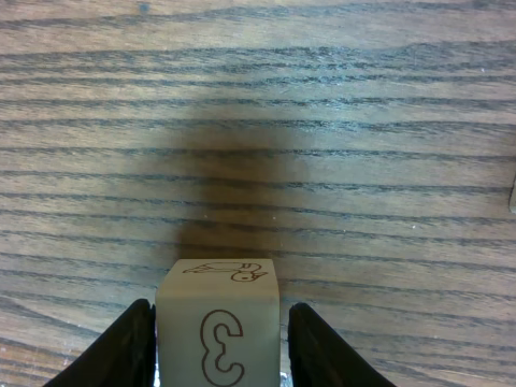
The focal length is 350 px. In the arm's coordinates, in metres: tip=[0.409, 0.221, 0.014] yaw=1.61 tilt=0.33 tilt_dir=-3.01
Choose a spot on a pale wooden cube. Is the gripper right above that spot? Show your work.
Pale wooden cube: pixel (217, 328)
Where the gripper would land: (229, 320)
Gap right in the picture ≈ -0.002 m
Gap up in the picture ≈ 0.005 m (measured in the arm's xy plane; from this camera angle, the point appears below the landing spot)
Picture right, in the arm's axes = (cos(yaw), sin(yaw)) = (cos(1.61), sin(1.61)) = (-0.039, 0.999)
Picture up, in the arm's axes = (-sin(yaw), cos(yaw)) = (-0.999, -0.039)
Move = gap right × picture right + gap up × picture up = -0.002 × (-0.039, 0.999) + 0.005 × (-0.999, -0.039) = (-0.005, -0.002) m
New position = tip + move = (0.409, 0.221) + (-0.005, -0.002) = (0.404, 0.219) m
Distance to move = √((-0.005)² + (-0.002)²) = 0.005 m
Lined up (within 0.02 m)? 0.005 < 0.02, so yes
